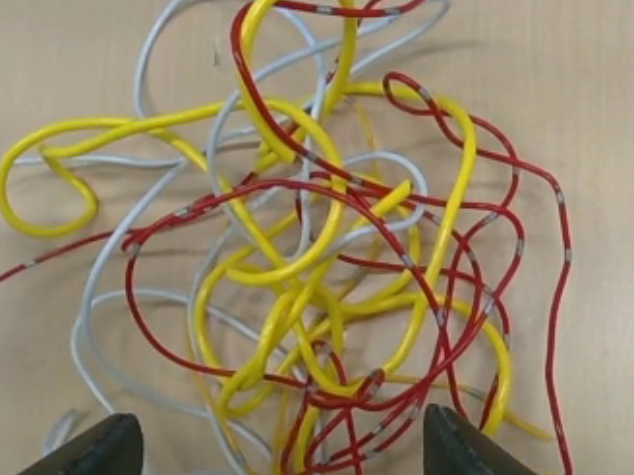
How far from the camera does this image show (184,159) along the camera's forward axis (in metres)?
0.22

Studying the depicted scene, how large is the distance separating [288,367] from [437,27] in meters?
0.10

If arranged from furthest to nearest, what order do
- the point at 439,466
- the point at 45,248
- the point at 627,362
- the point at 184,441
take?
1. the point at 45,248
2. the point at 184,441
3. the point at 627,362
4. the point at 439,466

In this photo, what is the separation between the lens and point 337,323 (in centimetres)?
19.2

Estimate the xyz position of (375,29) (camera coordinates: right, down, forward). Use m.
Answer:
(0.016, -0.055, 0.212)

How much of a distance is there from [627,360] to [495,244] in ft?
0.14

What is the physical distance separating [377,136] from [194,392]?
84mm

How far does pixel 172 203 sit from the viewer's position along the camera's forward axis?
0.713ft

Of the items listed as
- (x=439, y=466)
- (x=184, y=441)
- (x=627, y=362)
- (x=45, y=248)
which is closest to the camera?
(x=439, y=466)

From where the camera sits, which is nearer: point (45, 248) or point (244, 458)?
point (244, 458)

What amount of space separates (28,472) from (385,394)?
4.05 inches

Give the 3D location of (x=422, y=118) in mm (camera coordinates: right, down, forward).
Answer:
(27, -30, 204)

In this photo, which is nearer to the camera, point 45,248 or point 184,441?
point 184,441

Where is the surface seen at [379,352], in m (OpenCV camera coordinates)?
(0.016, 0.029, 0.194)

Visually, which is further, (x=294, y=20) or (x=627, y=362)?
(x=294, y=20)

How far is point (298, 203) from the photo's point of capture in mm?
203

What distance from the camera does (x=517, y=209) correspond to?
0.19 meters

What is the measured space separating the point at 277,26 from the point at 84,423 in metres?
0.12

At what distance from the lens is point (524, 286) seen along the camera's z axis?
189mm

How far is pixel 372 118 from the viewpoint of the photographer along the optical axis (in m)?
0.21

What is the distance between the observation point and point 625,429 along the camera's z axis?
175 mm

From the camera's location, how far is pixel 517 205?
0.634 feet

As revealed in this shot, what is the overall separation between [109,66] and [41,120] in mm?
26
